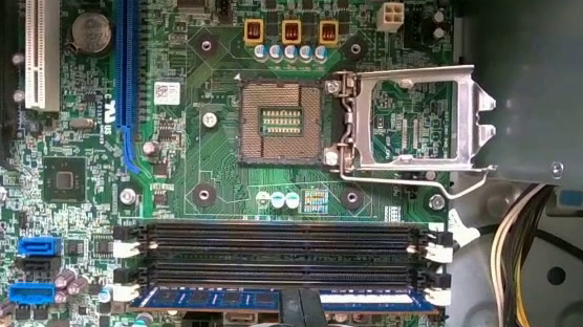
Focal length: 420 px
**Question:** If this image were a map with north pointing down, which of the open processor socket or the ram would lie further north?
a: the open processor socket
b: the ram
**Answer:** b

**Question:** Which vertical edge of the picture, left or right, is nearest to the green motherboard seen at 196,149?
a: left
b: right
**Answer:** a

